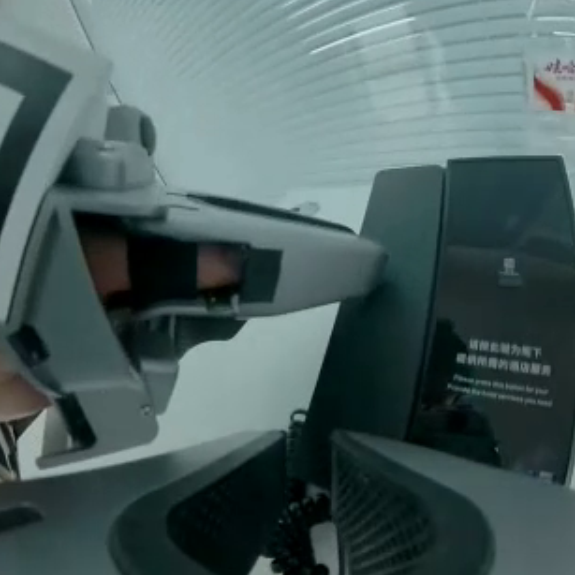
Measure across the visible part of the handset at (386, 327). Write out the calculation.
Real span ≈ 4.6 cm
Edge pixels: (338, 313), (426, 339)
Span in pixels = √((426 − 338)² + (339 − 313)²) = 92 px
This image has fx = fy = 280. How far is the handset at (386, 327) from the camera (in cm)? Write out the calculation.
Distance from the camera = focal length × real span / span in pixels = 280 × 4.6 / 92 = 14.0 cm
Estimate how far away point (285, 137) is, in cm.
48.7
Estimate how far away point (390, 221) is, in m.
0.158
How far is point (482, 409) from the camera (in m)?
0.102
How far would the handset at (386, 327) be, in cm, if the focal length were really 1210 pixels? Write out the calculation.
Distance from the camera = focal length × real span / span in pixels = 1210 × 4.6 / 92 = 60.5 cm
